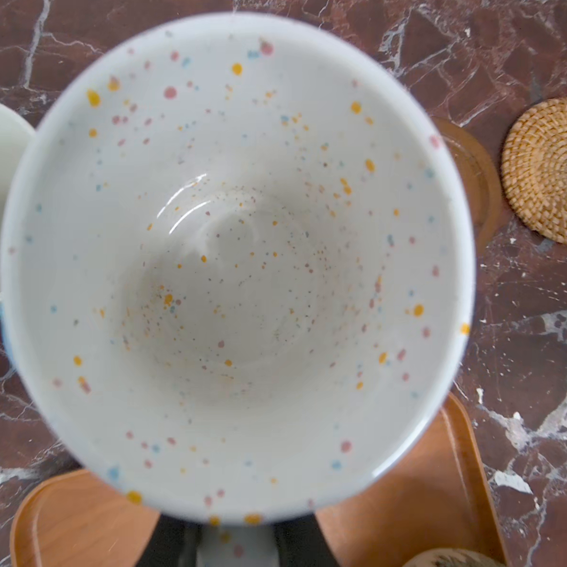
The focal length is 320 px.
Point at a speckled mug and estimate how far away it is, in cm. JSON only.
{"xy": [236, 261], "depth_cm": 13.2}
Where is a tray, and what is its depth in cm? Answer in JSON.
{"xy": [424, 508], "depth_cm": 22.0}
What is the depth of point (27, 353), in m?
0.060
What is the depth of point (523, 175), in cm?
24.0
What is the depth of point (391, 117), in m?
0.063
